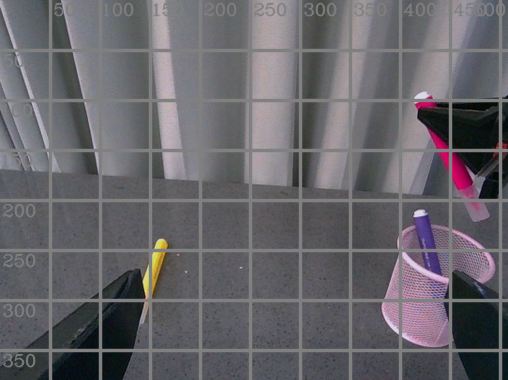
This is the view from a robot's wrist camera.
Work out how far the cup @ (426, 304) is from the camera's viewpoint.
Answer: 350 mm
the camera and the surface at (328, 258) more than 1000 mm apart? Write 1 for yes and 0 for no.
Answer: 0
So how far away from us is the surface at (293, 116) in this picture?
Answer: 602 mm
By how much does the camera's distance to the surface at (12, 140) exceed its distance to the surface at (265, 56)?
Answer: 103 mm
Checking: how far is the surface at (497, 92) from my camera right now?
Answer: 585 mm
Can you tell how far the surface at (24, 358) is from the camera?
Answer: 66 mm
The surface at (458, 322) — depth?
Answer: 92 mm
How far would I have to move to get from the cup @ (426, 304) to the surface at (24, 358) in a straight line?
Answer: 360 mm
